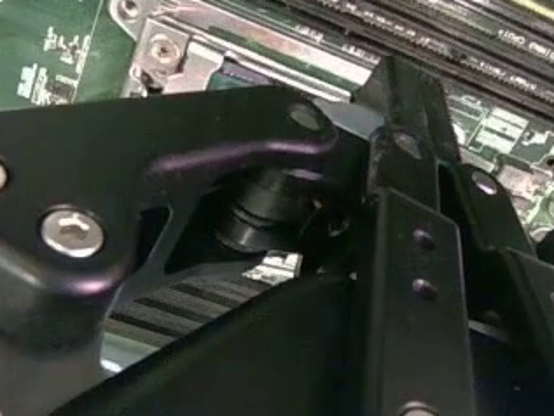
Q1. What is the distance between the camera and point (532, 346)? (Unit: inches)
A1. About 3 in.

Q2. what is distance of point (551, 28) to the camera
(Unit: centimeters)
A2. About 17 cm.

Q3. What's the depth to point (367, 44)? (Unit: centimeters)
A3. About 18 cm.

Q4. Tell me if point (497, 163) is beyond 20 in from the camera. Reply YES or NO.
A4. NO.

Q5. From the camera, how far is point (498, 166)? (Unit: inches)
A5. About 8 in.

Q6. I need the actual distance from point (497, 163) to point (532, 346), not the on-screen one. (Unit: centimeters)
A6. About 12 cm.

